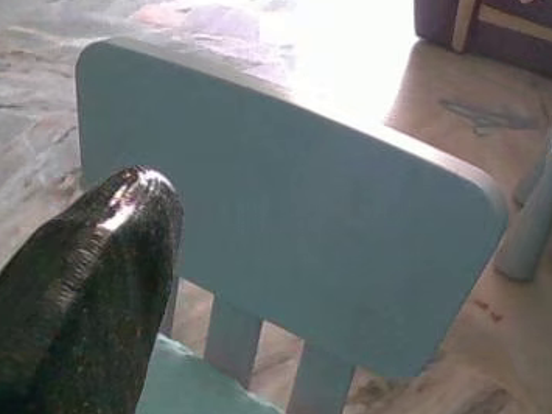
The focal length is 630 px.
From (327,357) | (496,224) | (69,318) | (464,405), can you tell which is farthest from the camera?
(464,405)

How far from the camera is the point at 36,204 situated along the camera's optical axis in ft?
4.36

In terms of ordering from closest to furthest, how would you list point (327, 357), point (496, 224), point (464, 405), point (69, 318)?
point (69, 318) → point (496, 224) → point (327, 357) → point (464, 405)

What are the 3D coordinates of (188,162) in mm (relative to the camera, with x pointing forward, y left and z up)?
(520, 69, 36)

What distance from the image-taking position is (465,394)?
1030mm

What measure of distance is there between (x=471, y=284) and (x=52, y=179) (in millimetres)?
1139

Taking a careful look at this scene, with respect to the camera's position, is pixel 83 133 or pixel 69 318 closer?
pixel 69 318

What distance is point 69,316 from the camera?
0.218 ft

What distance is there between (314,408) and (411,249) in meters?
0.18

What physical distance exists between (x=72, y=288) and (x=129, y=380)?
0.81 inches

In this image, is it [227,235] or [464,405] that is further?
[464,405]

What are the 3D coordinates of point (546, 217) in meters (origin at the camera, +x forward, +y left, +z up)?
(1.137, -0.501, -0.019)

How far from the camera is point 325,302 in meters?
0.50

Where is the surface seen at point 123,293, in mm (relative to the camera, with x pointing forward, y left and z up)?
(81, 18, -10)

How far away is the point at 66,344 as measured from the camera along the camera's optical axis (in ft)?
0.22

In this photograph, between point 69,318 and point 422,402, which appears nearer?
point 69,318

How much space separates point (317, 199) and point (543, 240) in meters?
0.85

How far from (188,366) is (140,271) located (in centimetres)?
44.3

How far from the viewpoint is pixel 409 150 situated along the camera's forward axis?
1.390ft

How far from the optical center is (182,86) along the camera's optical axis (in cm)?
49.8

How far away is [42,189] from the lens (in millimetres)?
1362

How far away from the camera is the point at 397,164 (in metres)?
0.43

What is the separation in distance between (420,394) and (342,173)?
26.94 inches
